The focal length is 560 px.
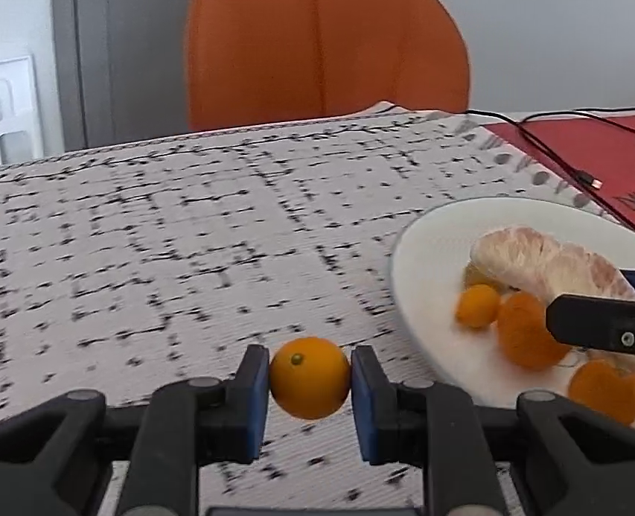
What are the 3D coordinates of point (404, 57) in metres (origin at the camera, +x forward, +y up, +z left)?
(0.831, 0.316, -0.139)

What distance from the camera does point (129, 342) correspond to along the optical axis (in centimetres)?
26.9

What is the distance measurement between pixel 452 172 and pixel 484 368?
9.09 inches

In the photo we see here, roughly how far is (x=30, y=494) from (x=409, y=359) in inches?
9.35

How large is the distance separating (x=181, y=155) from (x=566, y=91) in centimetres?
83.9

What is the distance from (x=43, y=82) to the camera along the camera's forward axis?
1436 millimetres

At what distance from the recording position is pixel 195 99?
644 millimetres

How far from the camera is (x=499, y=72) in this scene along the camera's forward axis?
44.49 inches

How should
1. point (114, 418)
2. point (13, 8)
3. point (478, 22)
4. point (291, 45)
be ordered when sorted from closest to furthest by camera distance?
point (114, 418)
point (291, 45)
point (478, 22)
point (13, 8)

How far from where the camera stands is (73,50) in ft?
4.656

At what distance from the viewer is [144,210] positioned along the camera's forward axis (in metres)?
0.373

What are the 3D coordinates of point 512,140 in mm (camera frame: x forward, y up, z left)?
(549, 122, -206)

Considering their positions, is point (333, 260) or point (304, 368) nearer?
point (304, 368)

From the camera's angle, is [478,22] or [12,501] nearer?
[12,501]

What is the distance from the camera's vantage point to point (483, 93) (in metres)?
1.197

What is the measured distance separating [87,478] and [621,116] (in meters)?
0.811

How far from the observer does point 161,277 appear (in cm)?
31.6

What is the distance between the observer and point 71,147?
1.571 meters

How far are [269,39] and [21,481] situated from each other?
0.730 m

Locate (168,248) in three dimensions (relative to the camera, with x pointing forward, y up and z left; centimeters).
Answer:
(34.0, 0.6, 9.4)

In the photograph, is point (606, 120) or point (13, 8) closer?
point (606, 120)

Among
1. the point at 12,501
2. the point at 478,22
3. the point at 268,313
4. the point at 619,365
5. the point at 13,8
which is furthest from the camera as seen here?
the point at 13,8

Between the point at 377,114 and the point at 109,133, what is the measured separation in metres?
1.280
